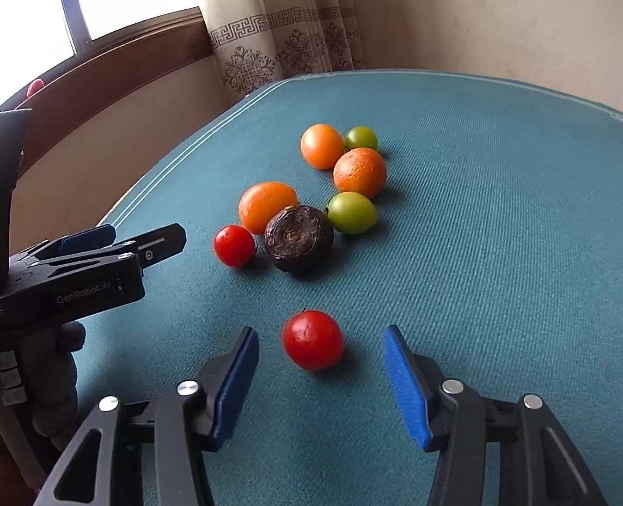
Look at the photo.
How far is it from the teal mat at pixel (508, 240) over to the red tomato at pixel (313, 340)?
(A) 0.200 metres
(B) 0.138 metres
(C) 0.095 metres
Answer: (B)
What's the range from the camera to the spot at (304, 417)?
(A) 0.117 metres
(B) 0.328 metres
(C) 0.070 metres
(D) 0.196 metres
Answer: (A)
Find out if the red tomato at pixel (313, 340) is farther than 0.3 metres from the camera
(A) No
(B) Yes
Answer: (A)
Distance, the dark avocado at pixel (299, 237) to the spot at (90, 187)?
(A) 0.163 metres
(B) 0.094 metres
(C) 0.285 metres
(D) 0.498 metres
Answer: (D)
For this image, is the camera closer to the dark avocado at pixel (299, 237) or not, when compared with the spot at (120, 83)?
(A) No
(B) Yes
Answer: (B)
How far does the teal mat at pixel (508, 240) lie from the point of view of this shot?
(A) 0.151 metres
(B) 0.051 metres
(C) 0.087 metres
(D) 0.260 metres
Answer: (A)
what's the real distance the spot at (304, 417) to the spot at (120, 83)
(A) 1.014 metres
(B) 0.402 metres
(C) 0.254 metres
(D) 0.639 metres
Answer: (D)
